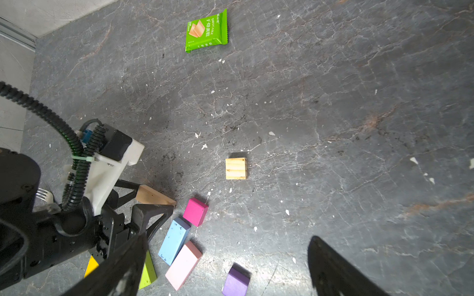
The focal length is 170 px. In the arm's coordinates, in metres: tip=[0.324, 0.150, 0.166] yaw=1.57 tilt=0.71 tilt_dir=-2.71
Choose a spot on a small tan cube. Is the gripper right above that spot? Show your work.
Small tan cube: at (236, 164)
Spot straight below the gripper: (262, 203)
Gap right in the picture ≈ -0.034 m
Gap up in the picture ≈ 0.051 m
Picture right, in the arm's axes = (cos(yaw), sin(yaw)) = (cos(1.57), sin(1.57)) = (0.001, 1.000)
Picture up, in the arm's axes = (-sin(yaw), cos(yaw)) = (-1.000, 0.001)
Move = gap right × picture right + gap up × picture up = -0.034 × (0.001, 1.000) + 0.051 × (-1.000, 0.001) = (-0.051, -0.034) m
Target = tip + move = (0.324, 0.150) + (-0.051, -0.034) = (0.273, 0.116) m
Length of the move = √((-0.051)² + (-0.034)²) = 0.061 m
Lined up (within 0.02 m)? 0.061 ≥ 0.02, so no
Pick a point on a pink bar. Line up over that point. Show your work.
Pink bar: at (188, 257)
Spot straight below the gripper: (262, 203)
Gap right in the picture ≈ -0.112 m
Gap up in the picture ≈ -0.077 m
Picture right, in the arm's axes = (cos(yaw), sin(yaw)) = (cos(1.57), sin(1.57)) = (0.001, 1.000)
Picture up, in the arm's axes = (-sin(yaw), cos(yaw)) = (-1.000, 0.001)
Move = gap right × picture right + gap up × picture up = -0.112 × (0.001, 1.000) + (-0.077) × (-1.000, 0.001) = (0.077, -0.112) m
Target = tip + move = (0.324, 0.150) + (0.077, -0.112) = (0.401, 0.038) m
Length of the move = √(0.077² + (-0.112)²) = 0.136 m
Lined up to begin with (within 0.02 m)? 0.136 ≥ 0.02, so no
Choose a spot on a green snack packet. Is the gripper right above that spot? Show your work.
Green snack packet: at (206, 33)
Spot straight below the gripper: (262, 203)
Gap right in the picture ≈ -0.082 m
Gap up in the picture ≈ 0.266 m
Picture right, in the arm's axes = (cos(yaw), sin(yaw)) = (cos(1.57), sin(1.57)) = (0.001, 1.000)
Picture up, in the arm's axes = (-sin(yaw), cos(yaw)) = (-1.000, 0.001)
Move = gap right × picture right + gap up × picture up = -0.082 × (0.001, 1.000) + 0.266 × (-1.000, 0.001) = (-0.266, -0.082) m
Target = tip + move = (0.324, 0.150) + (-0.266, -0.082) = (0.058, 0.068) m
Length of the move = √((-0.266)² + (-0.082)²) = 0.278 m
Lined up (within 0.02 m)? 0.278 ≥ 0.02, so no
